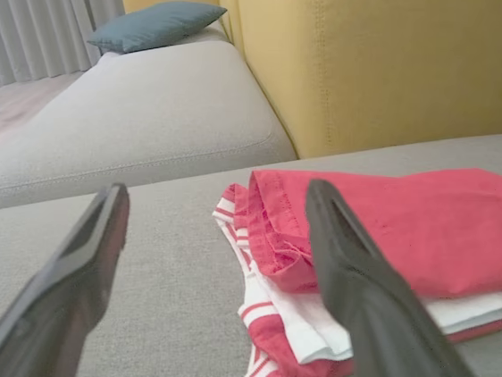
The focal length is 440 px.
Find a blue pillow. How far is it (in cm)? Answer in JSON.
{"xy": [153, 28], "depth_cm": 171.8}
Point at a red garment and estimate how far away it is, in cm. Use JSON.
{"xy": [474, 235], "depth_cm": 26.2}
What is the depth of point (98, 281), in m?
0.084
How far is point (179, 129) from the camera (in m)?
0.719
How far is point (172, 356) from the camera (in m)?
0.251
